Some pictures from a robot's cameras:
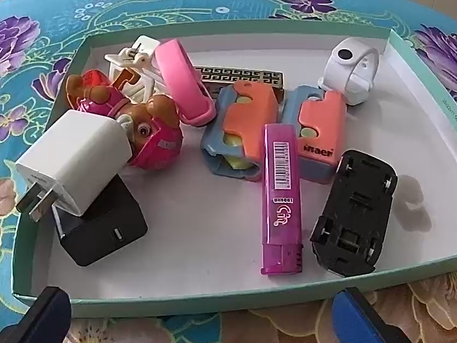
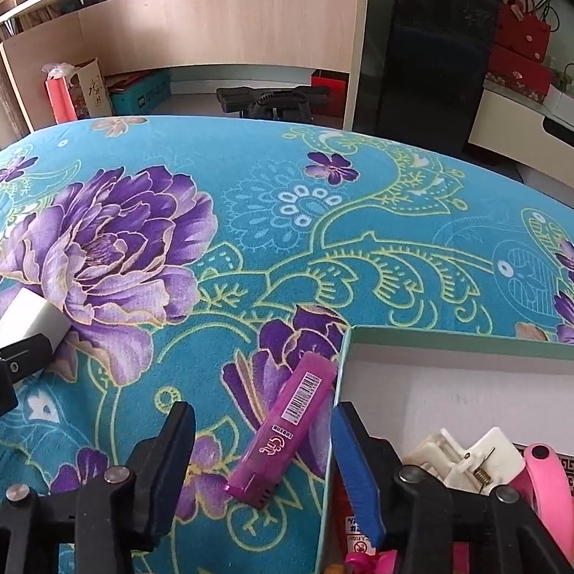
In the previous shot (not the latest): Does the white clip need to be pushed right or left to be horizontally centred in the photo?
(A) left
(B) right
B
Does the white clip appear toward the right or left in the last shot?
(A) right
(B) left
A
